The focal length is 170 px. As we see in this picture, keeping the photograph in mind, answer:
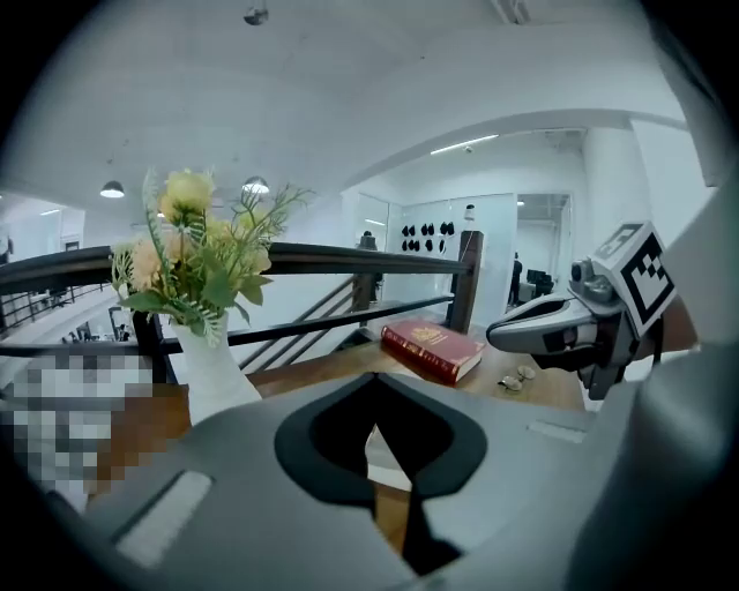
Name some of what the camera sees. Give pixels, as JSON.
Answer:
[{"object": "case", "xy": [387, 456]}]

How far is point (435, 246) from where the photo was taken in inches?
138.10

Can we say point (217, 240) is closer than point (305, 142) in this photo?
Yes

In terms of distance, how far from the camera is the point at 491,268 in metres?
2.79

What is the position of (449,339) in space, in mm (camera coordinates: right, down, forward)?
(225, 140, 476)

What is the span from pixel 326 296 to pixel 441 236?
104.96 inches

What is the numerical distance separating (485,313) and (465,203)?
2.16 metres

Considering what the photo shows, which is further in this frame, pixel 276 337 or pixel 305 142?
pixel 305 142

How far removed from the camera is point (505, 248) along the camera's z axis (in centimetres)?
256.3

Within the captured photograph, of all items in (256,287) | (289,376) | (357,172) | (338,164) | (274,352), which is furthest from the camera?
(338,164)

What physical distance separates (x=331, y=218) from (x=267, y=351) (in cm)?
264.2

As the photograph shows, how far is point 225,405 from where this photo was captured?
0.13 m

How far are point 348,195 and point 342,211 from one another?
1.155 ft

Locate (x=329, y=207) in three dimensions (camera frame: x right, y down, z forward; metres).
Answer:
(-0.871, -1.720, 3.270)

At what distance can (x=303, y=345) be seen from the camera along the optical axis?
196.3cm

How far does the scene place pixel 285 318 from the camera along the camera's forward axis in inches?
71.89

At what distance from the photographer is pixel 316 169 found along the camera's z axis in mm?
2796

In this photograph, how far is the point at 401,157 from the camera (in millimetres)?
1611
